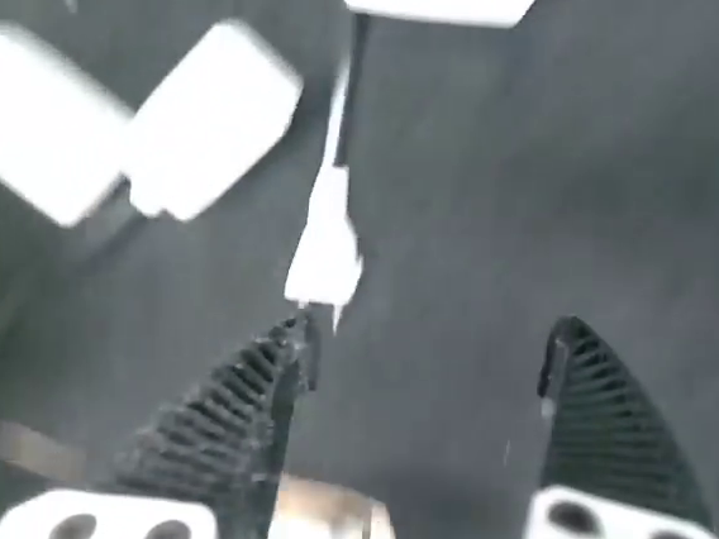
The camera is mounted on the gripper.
Which lies at a shorter distance from the camera: the loose two-prong plug at pixel <327, 251> or pixel <424, 463>?
The loose two-prong plug at pixel <327, 251>
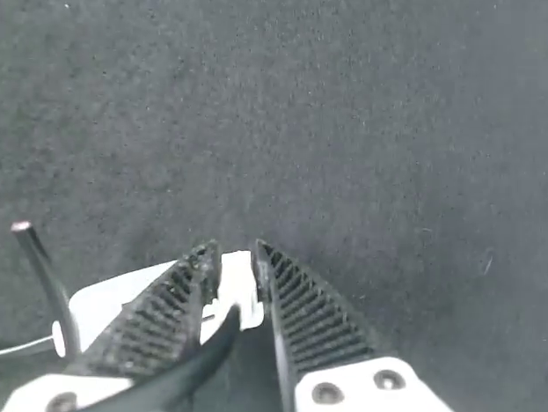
Which lies at a shorter distance from the camera: pixel <508, 221> or the white plug at pixel <101, 304>?
The white plug at pixel <101, 304>
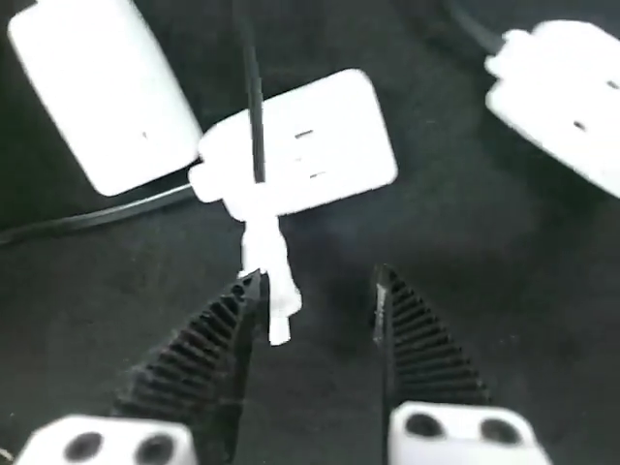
Which lies at a shorter distance from the camera: pixel <483, 299> or the socket at pixel <320, 145>?
The socket at pixel <320, 145>
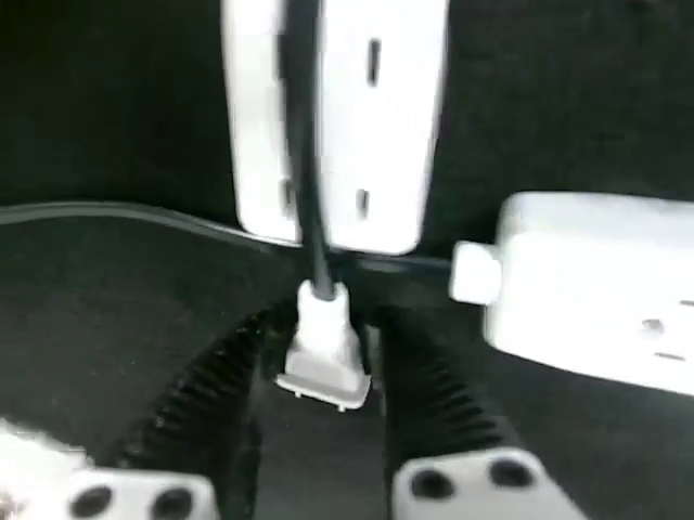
Which lies at a shorter distance from the camera: pixel <617, 122> or the white plug at pixel <323, 351>?
Pixel <617, 122>
